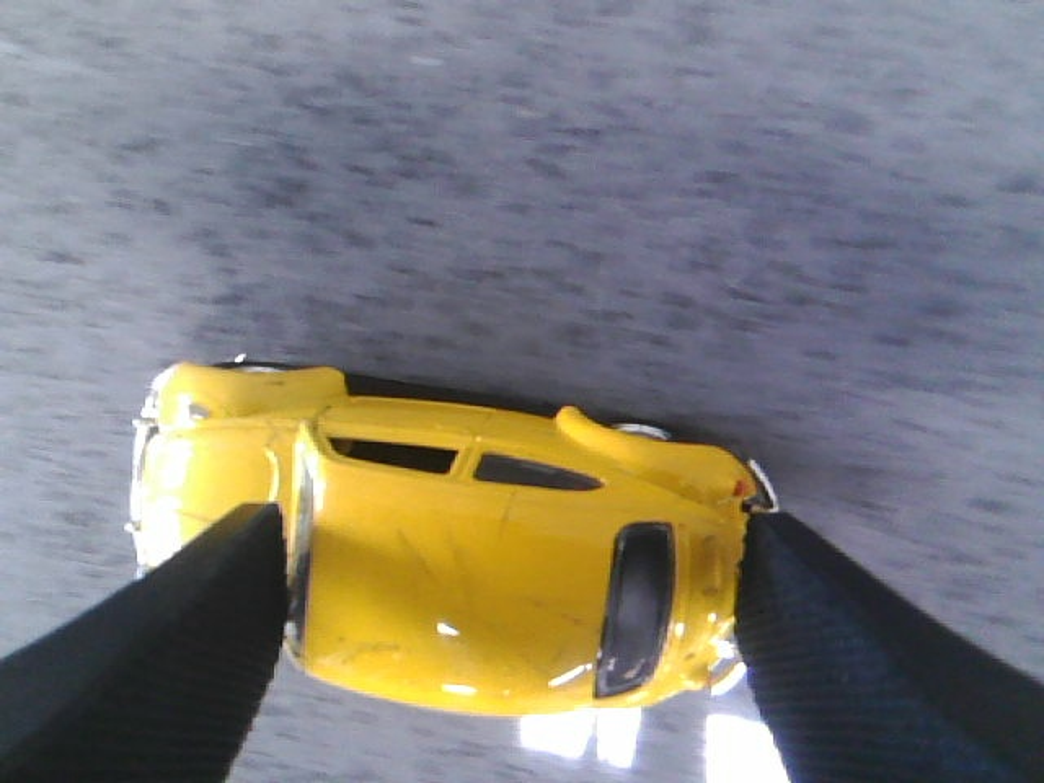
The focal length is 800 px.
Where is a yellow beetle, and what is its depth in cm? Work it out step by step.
Location: (491, 561)
Edge pixels: (130, 496), (734, 594)
Apparent span = √((734 - 130)² + (594 - 496)²) = 612 px
Actual span ≈ 9.2 cm
Depth = focal length × actual span / apparent span = 800 × 9.2 / 612 = 12.0 cm
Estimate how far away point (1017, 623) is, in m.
0.139
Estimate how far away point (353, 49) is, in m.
0.143
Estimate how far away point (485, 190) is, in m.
0.143
